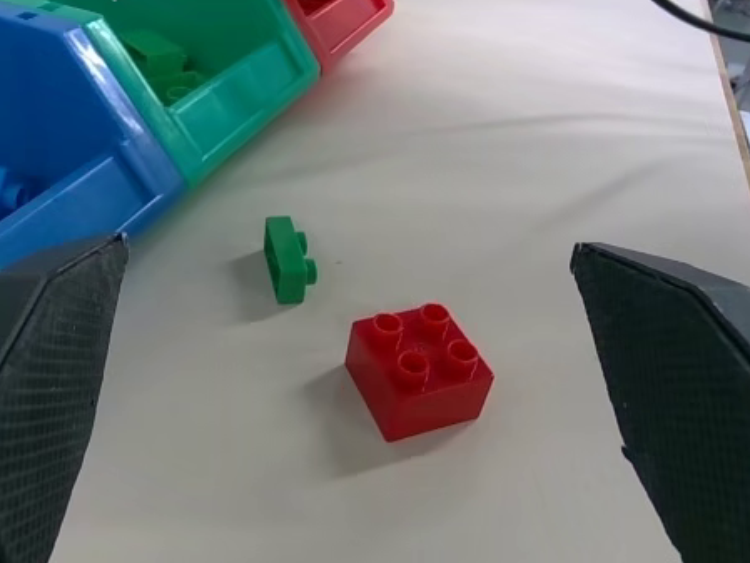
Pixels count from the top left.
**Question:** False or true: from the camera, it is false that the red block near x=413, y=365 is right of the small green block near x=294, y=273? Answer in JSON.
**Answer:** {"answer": "false"}

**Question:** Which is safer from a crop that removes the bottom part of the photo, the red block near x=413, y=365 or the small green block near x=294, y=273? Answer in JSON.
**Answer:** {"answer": "the small green block"}

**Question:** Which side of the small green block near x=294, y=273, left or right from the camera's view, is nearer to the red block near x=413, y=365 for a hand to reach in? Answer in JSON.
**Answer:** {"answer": "right"}

